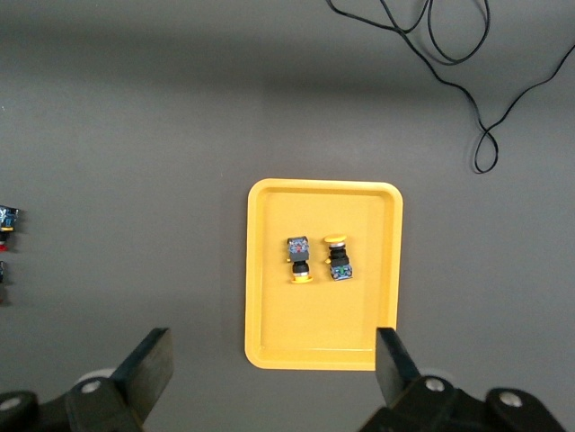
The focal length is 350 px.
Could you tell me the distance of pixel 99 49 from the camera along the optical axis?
1.981 ft

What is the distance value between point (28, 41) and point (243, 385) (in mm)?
722

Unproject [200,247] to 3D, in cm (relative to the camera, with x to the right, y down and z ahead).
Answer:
(-16.1, 5.4, 62.9)

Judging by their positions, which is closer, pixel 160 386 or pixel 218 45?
pixel 160 386

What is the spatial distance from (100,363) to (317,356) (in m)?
0.404

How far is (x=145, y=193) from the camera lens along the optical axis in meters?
0.621

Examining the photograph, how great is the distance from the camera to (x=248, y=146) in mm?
618

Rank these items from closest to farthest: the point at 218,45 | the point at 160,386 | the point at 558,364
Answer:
the point at 160,386
the point at 218,45
the point at 558,364

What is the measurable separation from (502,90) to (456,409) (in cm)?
67.8

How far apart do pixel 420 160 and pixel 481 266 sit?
227 millimetres

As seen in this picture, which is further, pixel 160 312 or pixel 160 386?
pixel 160 312

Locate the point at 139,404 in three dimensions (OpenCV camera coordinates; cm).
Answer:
(-5.2, 6.5, 12.0)

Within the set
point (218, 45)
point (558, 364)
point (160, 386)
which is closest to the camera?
point (160, 386)

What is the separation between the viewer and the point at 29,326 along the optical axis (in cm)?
63.6

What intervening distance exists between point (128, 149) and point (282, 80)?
299 millimetres

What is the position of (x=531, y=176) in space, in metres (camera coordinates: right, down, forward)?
(0.439, -0.073, 0.627)

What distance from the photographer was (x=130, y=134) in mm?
614

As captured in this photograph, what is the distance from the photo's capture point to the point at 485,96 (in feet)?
2.023

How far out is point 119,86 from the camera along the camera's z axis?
0.608m

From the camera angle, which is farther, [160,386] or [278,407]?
[278,407]

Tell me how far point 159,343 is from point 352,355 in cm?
56.3

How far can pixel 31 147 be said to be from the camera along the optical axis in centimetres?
61.4

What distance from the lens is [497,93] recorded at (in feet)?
2.023
